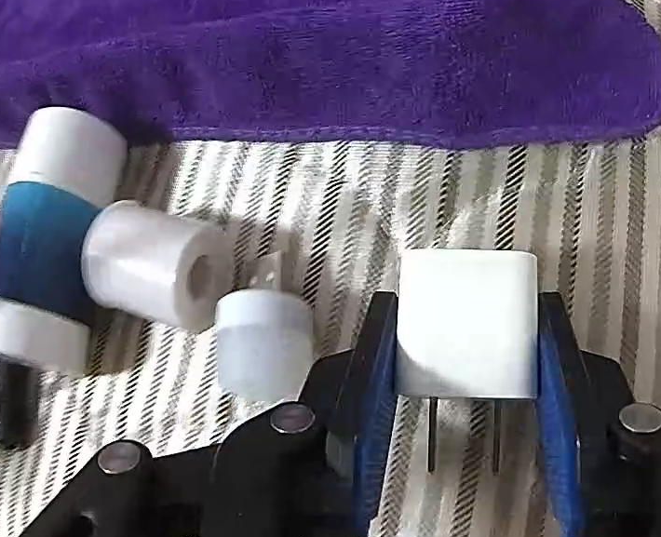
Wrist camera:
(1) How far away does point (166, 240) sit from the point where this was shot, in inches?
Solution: Roughly 5.3 in from the viewpoint.
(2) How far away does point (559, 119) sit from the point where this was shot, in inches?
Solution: Roughly 5.1 in from the viewpoint.
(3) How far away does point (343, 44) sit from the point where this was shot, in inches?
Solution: Roughly 5.0 in from the viewpoint.
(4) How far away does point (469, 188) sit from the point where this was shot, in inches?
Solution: Roughly 5.5 in from the viewpoint.
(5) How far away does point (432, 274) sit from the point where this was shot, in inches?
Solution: Roughly 4.3 in from the viewpoint.
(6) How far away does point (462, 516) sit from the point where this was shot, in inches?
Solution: Roughly 4.7 in from the viewpoint.
